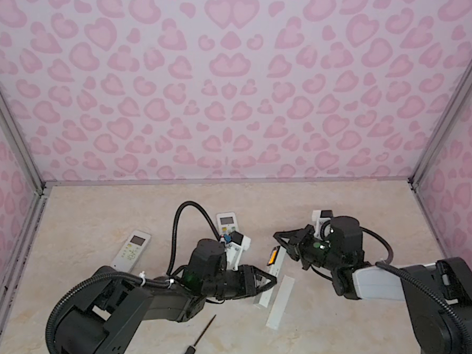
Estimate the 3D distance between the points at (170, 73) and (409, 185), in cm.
81.1
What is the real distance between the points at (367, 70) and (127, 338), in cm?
86.5
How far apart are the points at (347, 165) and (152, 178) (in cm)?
61.0
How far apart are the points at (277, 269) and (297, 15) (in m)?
0.58
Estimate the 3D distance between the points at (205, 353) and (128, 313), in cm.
41.2
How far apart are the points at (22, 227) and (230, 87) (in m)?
0.72
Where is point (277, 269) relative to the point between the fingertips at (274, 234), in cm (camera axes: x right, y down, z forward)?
-0.6, 7.7, -7.1
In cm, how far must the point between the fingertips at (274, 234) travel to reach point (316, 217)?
10.9
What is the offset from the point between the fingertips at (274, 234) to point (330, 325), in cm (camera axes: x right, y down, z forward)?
12.5, 21.3, -4.6
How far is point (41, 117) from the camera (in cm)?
107.6
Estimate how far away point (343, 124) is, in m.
1.11
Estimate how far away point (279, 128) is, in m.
1.13
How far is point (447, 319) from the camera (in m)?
0.53
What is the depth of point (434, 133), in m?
1.13
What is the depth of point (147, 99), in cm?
105.3
